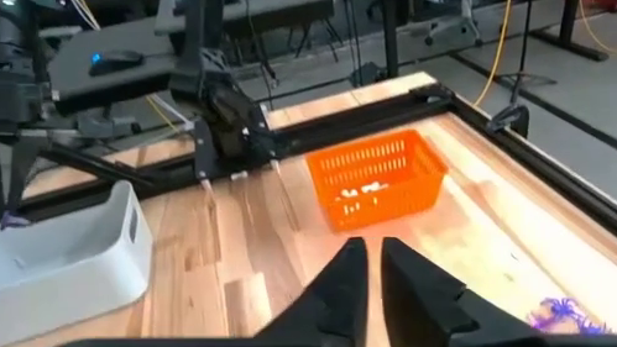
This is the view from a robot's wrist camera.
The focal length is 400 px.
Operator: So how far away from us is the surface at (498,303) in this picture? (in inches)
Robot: About 14.1 inches.
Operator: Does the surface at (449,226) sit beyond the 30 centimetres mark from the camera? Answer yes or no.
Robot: Yes.
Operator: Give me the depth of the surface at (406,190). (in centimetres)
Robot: Roughly 45.6 centimetres from the viewpoint.
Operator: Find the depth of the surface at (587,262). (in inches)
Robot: Close to 14.7 inches.
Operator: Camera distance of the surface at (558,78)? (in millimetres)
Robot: 2471 millimetres from the camera.
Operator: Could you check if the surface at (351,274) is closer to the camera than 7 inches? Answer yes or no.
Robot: Yes.
